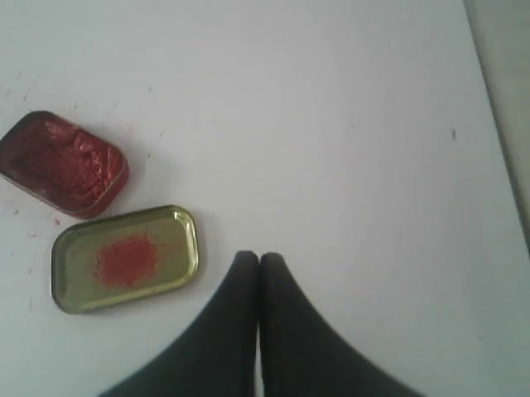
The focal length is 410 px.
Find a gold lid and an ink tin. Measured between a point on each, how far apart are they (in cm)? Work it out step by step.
Gold lid: at (124, 258), depth: about 39.2 cm
Ink tin: at (63, 163), depth: about 42.9 cm
Offset across the image: about 12.0 cm
Depth offset = 42.9 - 39.2 = 3.7 cm
Straight-line distance = sqrt(offset across the image^2 + depth offset^2) = sqrt(12.0^2 + 3.7^2) = 12.6 cm
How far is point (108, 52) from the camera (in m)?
0.503
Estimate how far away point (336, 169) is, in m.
0.441
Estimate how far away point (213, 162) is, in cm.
44.0
